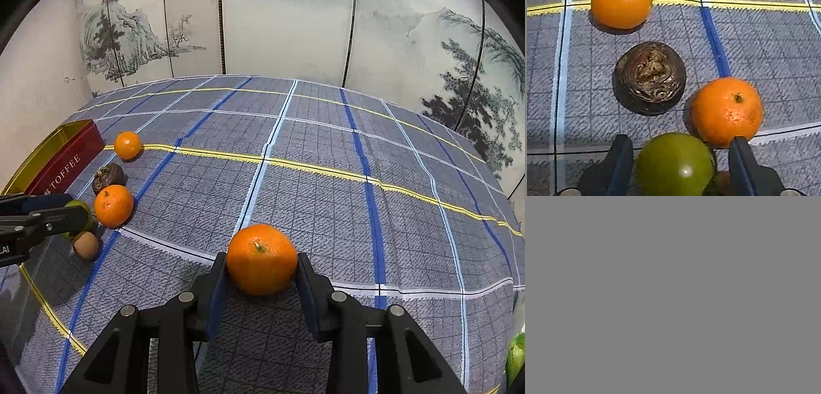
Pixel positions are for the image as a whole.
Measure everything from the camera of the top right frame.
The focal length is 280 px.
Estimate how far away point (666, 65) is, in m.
0.15
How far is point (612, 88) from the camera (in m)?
0.16
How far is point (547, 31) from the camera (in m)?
0.18
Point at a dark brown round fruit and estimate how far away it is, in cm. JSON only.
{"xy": [649, 77], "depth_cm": 14.2}
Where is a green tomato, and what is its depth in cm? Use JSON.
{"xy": [675, 172], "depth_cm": 10.8}
